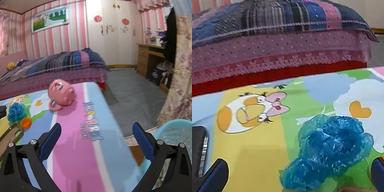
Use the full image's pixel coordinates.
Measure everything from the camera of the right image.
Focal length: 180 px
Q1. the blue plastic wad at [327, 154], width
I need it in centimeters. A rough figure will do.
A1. ~6 cm.

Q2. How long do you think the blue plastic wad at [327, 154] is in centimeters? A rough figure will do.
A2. ~9 cm.

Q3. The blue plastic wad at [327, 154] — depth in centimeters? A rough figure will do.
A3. ~14 cm.

